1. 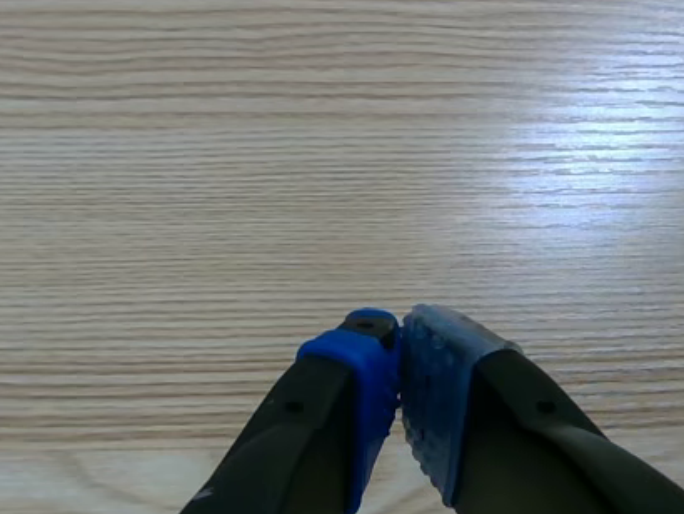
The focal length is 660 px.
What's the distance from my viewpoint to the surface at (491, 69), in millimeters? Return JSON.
{"value_mm": 189}
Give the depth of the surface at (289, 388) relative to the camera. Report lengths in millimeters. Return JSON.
{"value_mm": 95}
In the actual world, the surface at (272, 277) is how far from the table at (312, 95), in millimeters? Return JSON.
{"value_mm": 53}
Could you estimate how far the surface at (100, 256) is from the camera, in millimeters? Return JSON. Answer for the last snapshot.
{"value_mm": 171}
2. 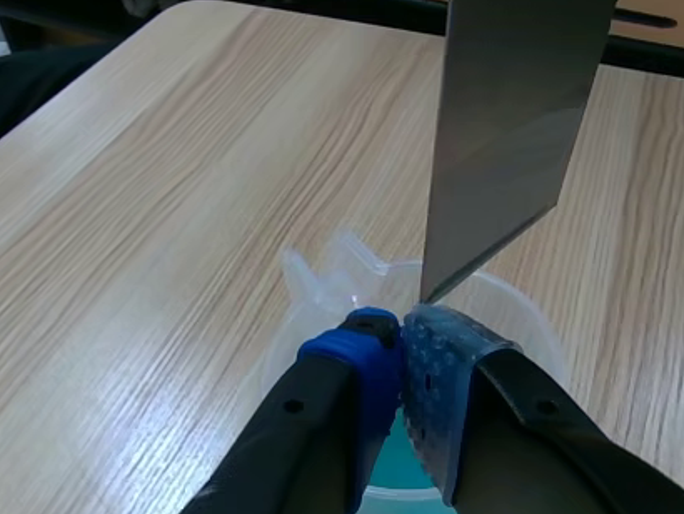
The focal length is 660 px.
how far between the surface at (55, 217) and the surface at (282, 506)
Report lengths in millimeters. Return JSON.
{"value_mm": 364}
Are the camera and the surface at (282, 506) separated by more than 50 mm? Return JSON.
{"value": true}
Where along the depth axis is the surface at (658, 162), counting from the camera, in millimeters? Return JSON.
{"value_mm": 420}
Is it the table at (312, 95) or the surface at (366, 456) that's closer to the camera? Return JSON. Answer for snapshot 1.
{"value": "surface at (366, 456)"}
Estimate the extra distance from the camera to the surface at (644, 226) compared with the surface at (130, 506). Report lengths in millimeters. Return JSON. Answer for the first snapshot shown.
{"value_mm": 23}
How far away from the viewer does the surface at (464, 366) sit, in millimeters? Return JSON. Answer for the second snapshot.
{"value_mm": 101}
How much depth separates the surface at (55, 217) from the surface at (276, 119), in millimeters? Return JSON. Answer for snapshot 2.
{"value_mm": 70}
